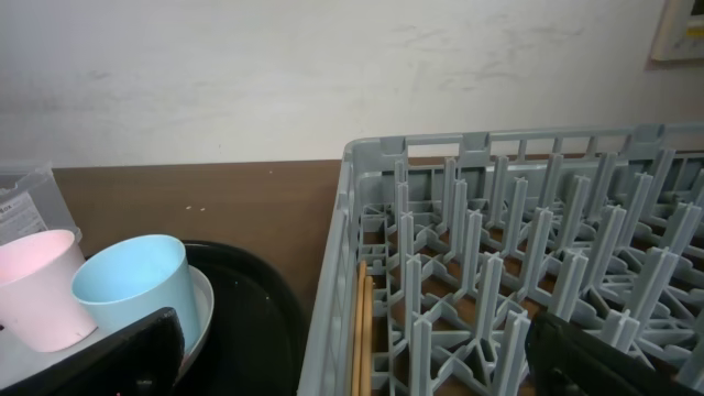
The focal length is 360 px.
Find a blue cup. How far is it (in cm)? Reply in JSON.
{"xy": [133, 279], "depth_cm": 28.4}
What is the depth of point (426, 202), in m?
0.447
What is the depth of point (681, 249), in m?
0.286
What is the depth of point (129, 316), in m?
0.231
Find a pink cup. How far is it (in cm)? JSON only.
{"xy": [45, 317], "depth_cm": 27.4}
